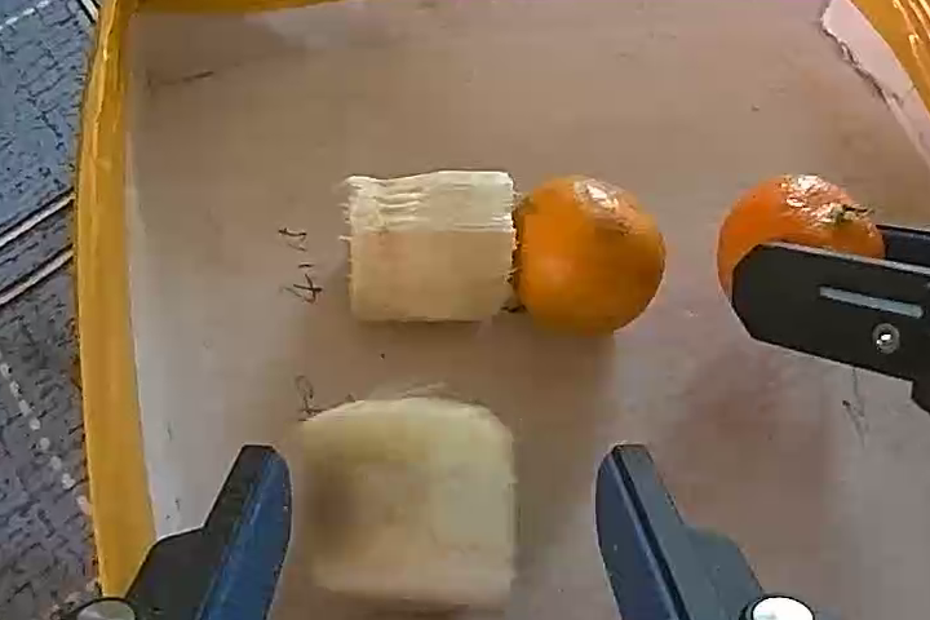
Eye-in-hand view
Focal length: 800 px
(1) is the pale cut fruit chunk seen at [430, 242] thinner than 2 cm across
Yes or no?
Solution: No.
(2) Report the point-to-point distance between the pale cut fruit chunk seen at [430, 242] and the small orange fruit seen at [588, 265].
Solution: 3.1 cm or so.
